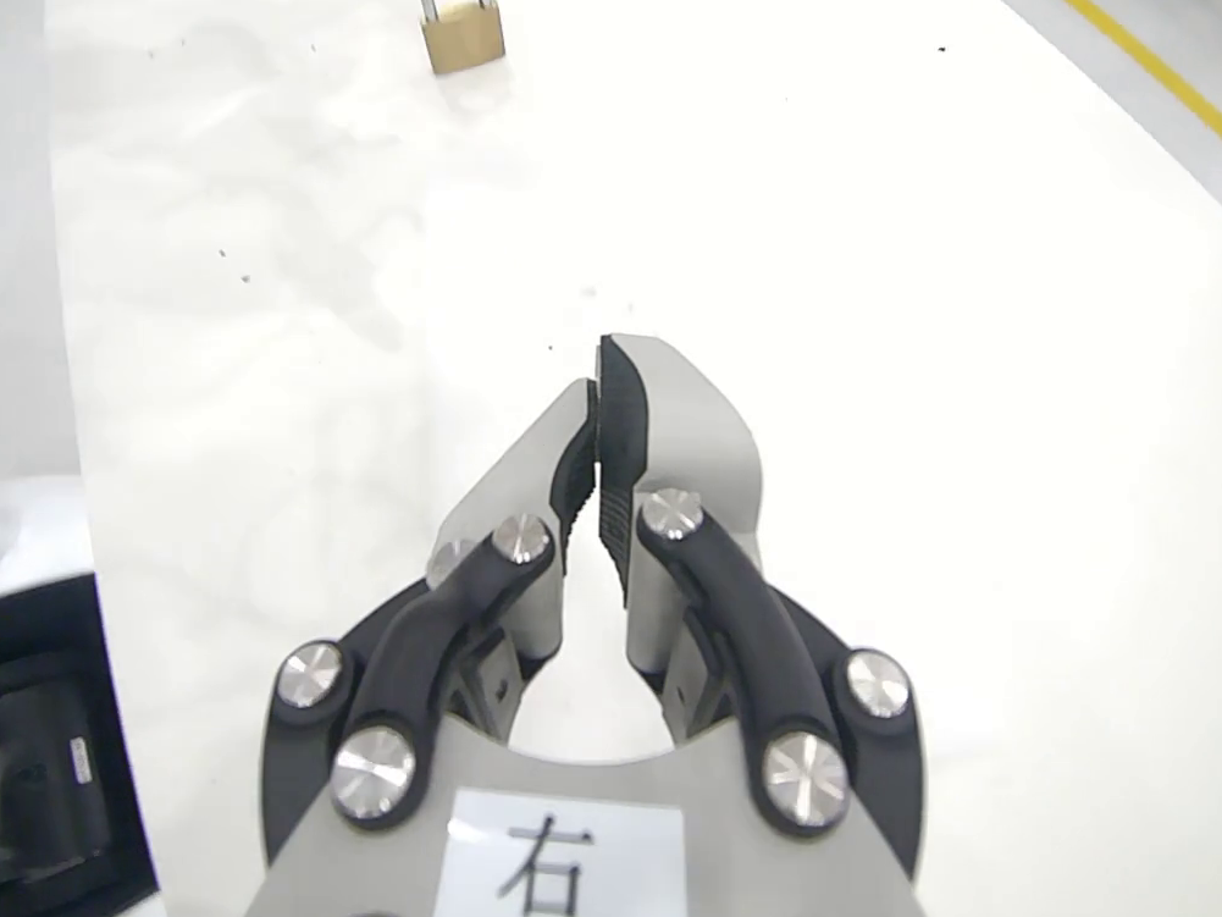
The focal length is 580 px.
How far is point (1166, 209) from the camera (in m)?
0.292
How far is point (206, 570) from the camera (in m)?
0.227
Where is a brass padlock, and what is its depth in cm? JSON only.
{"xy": [462, 36], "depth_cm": 32.7}
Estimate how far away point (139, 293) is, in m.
0.285
